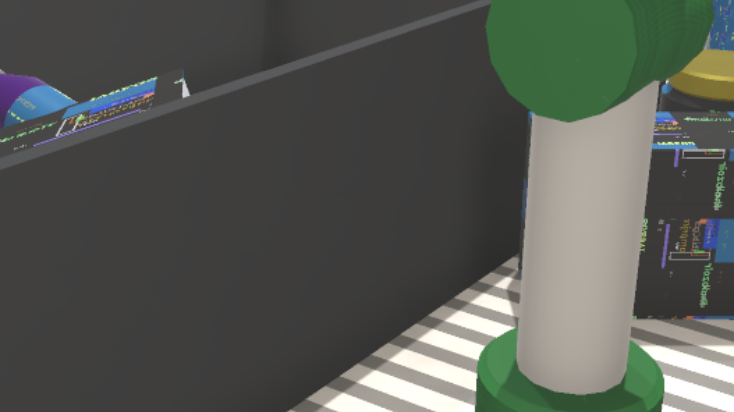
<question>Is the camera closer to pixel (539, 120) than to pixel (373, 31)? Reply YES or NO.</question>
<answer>YES.</answer>
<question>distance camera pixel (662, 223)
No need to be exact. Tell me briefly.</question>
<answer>The distance from the camera to pixel (662, 223) is 23 inches.</answer>
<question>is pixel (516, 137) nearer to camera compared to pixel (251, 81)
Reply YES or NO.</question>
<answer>NO.</answer>
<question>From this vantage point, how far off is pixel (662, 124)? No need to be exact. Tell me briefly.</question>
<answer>The distance between the lens and pixel (662, 124) is 23 inches.</answer>
